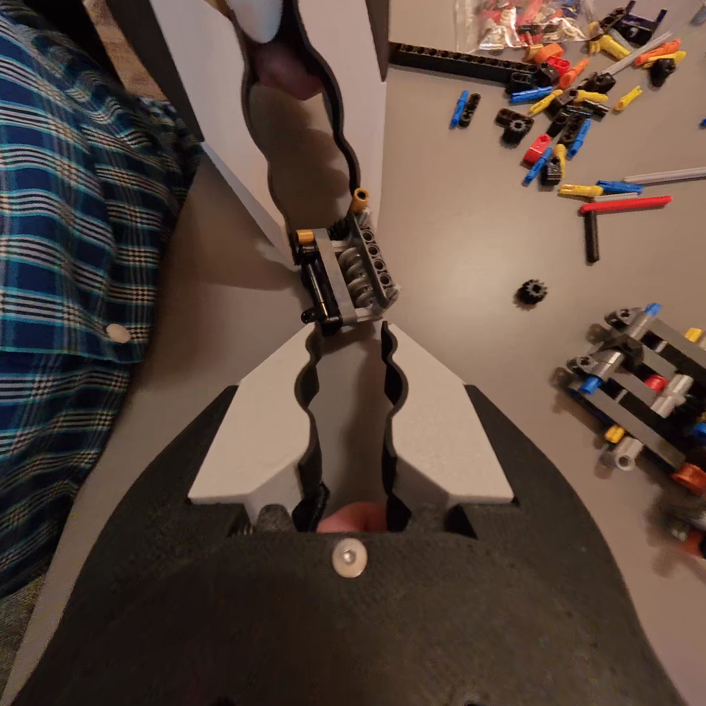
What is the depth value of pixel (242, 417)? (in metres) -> 0.081
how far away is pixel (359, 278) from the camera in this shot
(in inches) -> 5.8
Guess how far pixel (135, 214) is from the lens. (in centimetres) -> 15.4
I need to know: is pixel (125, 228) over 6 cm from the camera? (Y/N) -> Y
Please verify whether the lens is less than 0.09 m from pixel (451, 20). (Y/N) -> N
